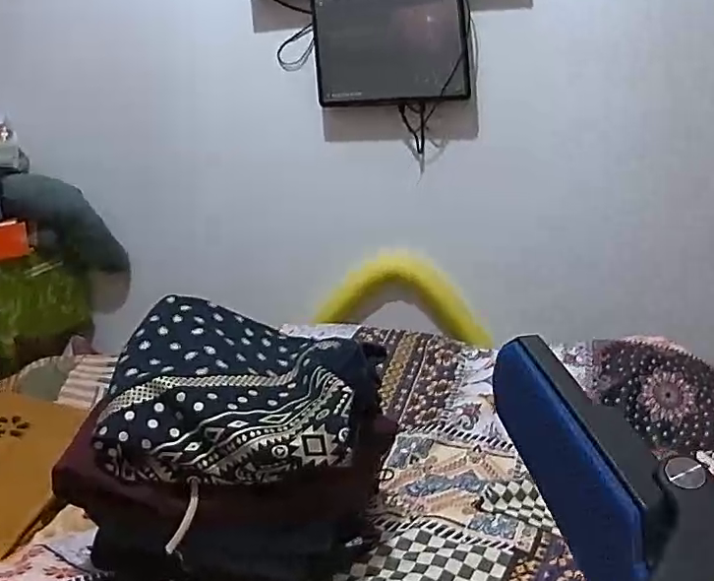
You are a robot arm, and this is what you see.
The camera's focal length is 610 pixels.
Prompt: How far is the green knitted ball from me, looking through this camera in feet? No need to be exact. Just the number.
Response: Not in the image.

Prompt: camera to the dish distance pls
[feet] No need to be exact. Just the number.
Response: No dish in view.

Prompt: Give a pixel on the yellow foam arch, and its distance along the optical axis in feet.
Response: column 401, row 290, 5 ft

